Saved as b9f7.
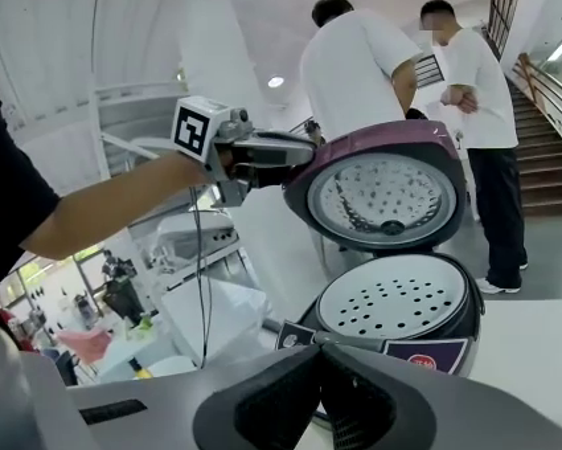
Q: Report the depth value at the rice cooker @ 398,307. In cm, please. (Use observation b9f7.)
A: 26.6 centimeters.
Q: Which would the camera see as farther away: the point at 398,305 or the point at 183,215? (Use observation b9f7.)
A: The point at 183,215.
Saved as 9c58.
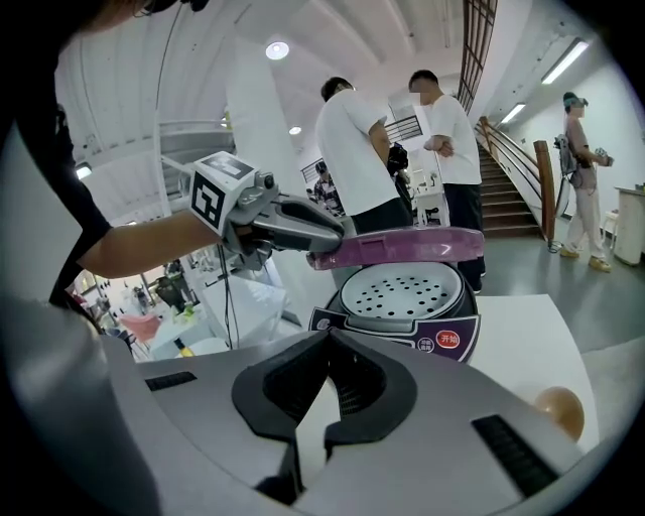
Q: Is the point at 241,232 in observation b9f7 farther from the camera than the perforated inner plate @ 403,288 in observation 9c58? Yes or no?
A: Yes.
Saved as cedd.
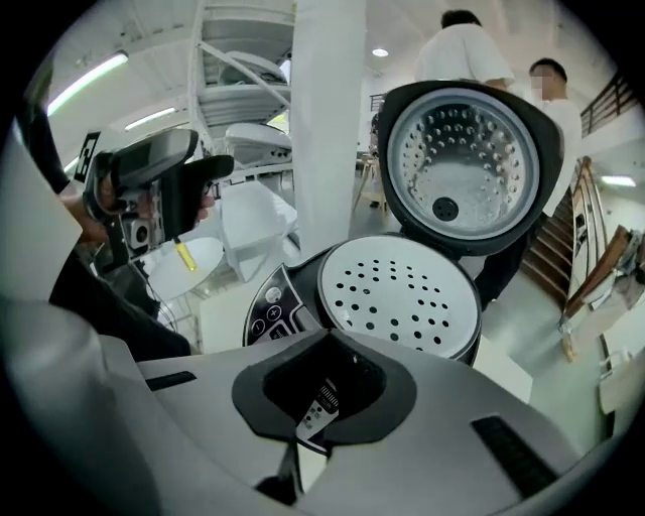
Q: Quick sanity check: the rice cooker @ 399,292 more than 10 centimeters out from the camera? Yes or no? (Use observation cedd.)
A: Yes.
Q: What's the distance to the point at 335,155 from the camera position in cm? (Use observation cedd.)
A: 60.5 centimeters.
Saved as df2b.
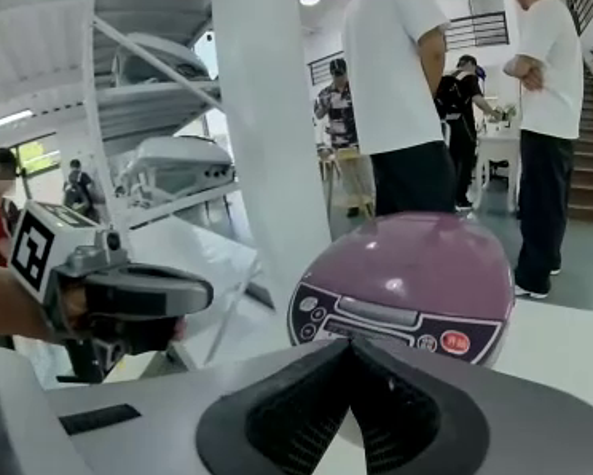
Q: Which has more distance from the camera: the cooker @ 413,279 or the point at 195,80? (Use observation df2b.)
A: The point at 195,80.
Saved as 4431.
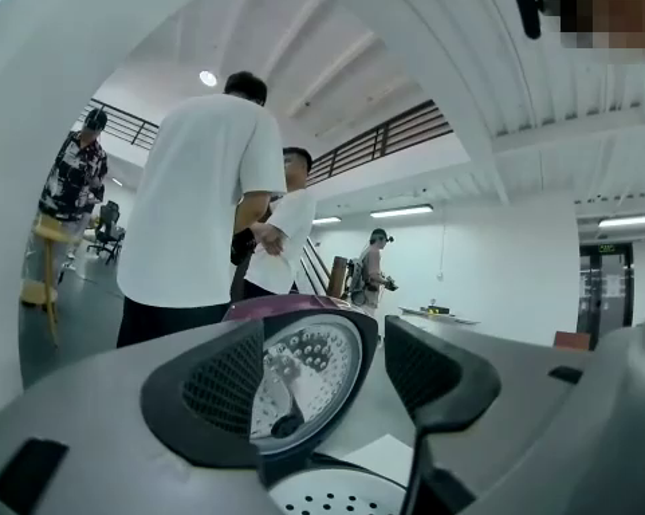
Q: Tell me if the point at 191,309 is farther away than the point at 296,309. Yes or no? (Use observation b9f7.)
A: Yes.
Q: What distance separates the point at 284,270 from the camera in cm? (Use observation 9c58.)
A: 84.2 centimeters.
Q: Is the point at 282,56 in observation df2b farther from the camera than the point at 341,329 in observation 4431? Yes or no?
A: Yes.
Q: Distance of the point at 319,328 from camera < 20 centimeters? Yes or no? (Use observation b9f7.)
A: No.
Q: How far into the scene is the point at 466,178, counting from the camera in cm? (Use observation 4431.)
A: 223.2 centimeters.
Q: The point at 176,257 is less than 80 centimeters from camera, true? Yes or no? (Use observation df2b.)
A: No.
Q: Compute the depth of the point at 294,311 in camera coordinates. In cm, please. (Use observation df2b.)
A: 25.8 centimeters.
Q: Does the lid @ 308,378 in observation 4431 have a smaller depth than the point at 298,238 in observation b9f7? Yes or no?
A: Yes.
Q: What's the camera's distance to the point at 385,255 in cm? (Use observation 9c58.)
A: 15.7 centimeters.
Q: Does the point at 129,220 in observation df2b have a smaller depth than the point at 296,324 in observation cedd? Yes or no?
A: No.
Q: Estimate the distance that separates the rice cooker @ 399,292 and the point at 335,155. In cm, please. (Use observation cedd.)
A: 63.6 centimeters.
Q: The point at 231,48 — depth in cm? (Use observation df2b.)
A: 68.7 centimeters.
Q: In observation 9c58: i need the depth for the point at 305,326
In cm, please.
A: 99.6 centimeters.
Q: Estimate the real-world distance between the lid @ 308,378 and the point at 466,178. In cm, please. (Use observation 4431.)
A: 302.7 centimeters.
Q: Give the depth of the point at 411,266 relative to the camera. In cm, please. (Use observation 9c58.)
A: 35.7 centimeters.
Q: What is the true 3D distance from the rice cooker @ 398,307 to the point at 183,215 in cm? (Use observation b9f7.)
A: 96.4 centimeters.
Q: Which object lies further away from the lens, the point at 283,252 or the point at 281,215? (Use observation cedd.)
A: The point at 283,252.
